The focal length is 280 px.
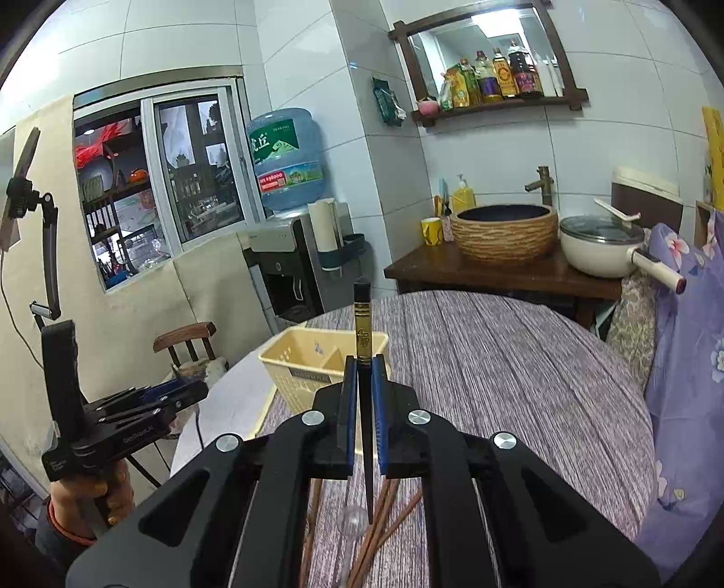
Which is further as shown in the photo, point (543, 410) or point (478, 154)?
point (478, 154)

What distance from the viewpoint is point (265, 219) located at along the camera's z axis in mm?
1076

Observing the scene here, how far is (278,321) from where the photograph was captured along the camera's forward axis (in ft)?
3.903

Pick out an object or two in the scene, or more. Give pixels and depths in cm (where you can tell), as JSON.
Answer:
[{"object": "round table", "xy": [521, 362], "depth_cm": 39.5}, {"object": "utensil holder", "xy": [299, 358]}, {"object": "gold band", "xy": [362, 317]}]

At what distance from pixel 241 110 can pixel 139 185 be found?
0.550 m

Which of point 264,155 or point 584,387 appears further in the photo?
point 264,155

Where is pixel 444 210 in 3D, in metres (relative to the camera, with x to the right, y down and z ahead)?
(0.353, -0.354, 1.133)

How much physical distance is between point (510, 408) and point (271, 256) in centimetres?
92.4

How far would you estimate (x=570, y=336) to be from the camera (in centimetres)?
40.4

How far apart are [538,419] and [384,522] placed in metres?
0.232

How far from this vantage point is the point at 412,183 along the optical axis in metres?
1.083

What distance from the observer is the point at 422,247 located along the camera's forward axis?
1.115 meters

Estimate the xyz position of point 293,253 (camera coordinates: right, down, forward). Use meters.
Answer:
(-0.230, -0.131, 0.905)

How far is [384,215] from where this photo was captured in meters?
0.970

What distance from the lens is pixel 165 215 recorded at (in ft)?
2.697

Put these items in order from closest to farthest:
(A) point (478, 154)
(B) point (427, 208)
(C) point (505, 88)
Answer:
(C) point (505, 88)
(A) point (478, 154)
(B) point (427, 208)

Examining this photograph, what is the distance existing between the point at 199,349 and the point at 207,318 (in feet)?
0.470

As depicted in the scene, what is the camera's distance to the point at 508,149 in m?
0.894
